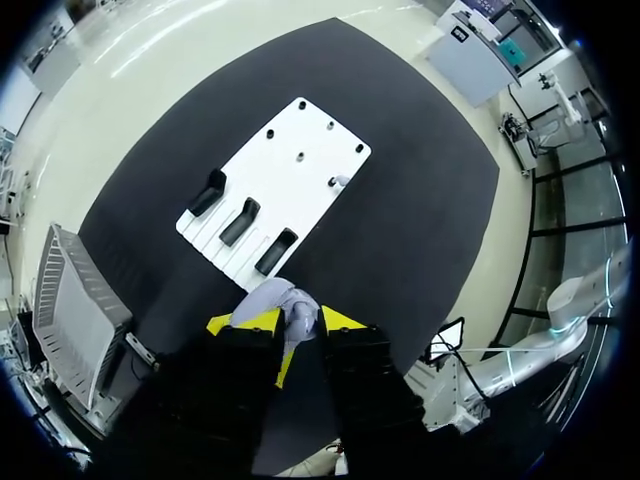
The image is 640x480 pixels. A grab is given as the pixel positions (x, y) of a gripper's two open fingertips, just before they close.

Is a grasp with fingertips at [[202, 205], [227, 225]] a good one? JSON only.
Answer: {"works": false, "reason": "finger_hits_object"}

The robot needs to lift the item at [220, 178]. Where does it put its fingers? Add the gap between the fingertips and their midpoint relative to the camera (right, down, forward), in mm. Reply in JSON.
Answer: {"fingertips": [[200, 188], [223, 207]], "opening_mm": 47, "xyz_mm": [-135, -50, 272]}

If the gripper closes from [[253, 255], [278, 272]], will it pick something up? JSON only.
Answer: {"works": true}

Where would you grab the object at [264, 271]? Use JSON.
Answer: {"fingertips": [[263, 242], [287, 262]]}

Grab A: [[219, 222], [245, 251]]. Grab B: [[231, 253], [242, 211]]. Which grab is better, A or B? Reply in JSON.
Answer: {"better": "A", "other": "finger_hits_object"}

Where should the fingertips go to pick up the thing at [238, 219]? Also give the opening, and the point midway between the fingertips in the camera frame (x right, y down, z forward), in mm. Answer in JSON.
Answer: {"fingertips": [[230, 215], [254, 234]], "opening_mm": 43, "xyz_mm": [-89, -12, 278]}

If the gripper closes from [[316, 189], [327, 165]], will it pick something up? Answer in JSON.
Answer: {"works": false, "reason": "misses"}

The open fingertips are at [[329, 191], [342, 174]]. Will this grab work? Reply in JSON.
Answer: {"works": true}

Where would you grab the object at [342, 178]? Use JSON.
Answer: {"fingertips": [[319, 173], [352, 193]]}

